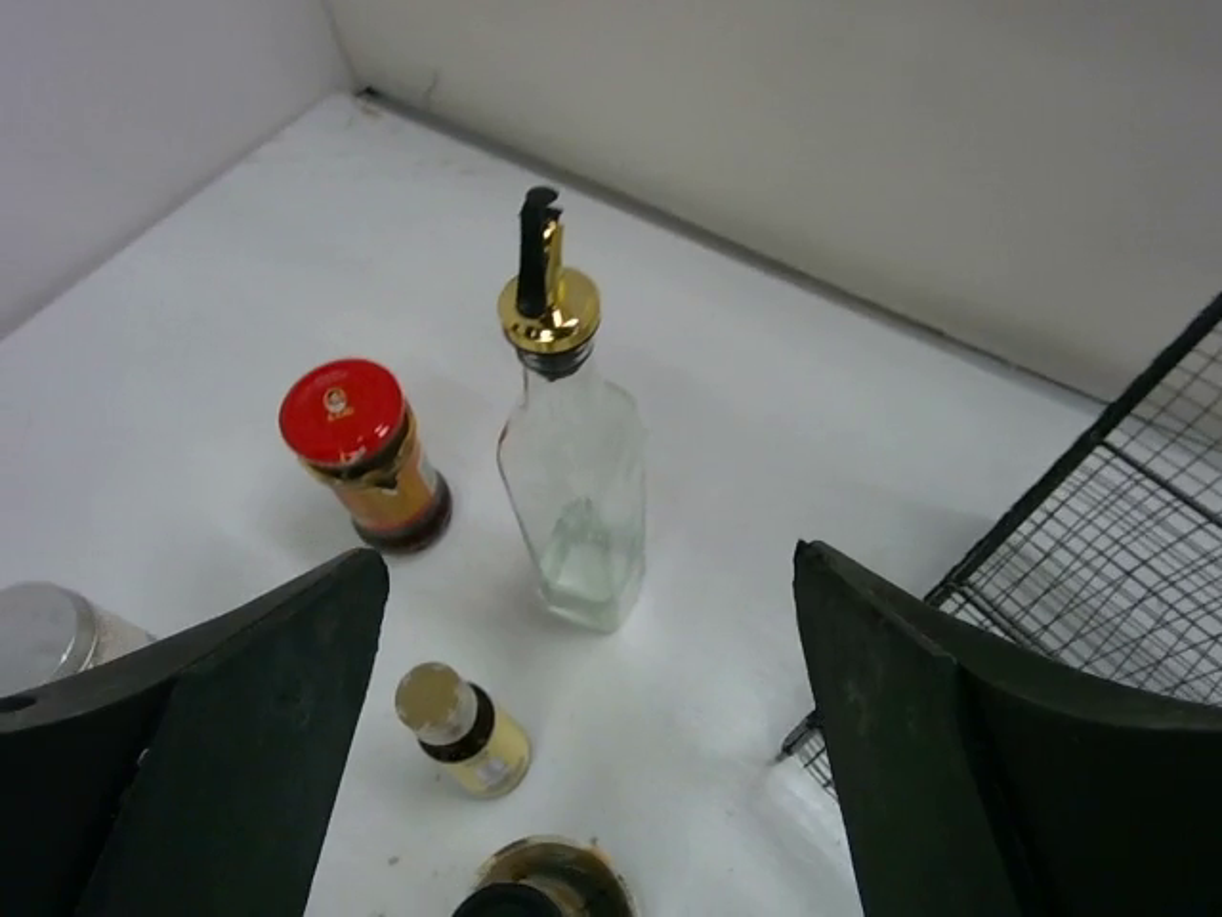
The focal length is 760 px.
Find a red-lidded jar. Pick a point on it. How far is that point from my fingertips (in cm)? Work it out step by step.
Where the fingertips would meet: pixel (588, 562), depth ≈ 14.9 cm
Red-lidded jar: pixel (346, 415), depth ≈ 38.9 cm
Ahead = object depth - fingertip depth = 38.9 - 14.9 = 24.0 cm
Right of the fingertips ≈ -13.3 cm
Down from the fingertips ≈ -4.4 cm
Distance = √(ahead² + right² + down²) = √(24.0² + (-13.3)² + (-4.4)²) = 27.8 cm
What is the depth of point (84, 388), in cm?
57.7
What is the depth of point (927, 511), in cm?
50.0
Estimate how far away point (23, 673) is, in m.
0.31
